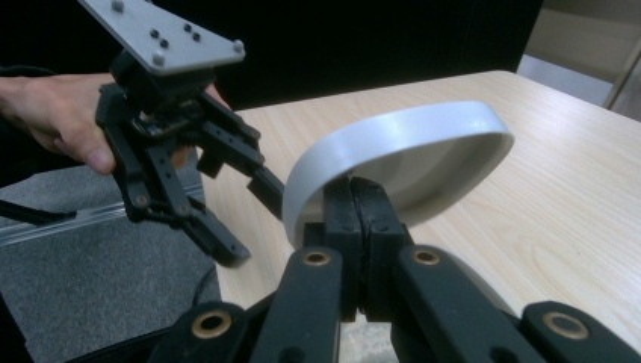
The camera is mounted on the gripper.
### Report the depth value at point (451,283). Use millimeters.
62 millimeters

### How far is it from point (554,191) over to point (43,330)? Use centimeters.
127.5 centimeters

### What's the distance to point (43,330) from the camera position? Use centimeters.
94.2 centimeters

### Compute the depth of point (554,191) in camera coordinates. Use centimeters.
34.5 centimeters

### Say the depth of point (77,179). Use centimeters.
151.9 centimeters

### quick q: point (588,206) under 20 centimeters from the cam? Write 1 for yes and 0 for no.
0

